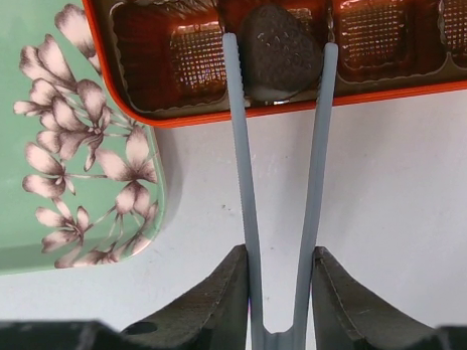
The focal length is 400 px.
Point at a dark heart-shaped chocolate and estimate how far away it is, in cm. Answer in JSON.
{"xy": [281, 55], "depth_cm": 12.6}
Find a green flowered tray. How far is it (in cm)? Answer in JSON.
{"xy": [61, 178], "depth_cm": 22.8}
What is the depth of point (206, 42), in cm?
19.5
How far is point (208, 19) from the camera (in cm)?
18.9
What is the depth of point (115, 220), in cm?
23.4
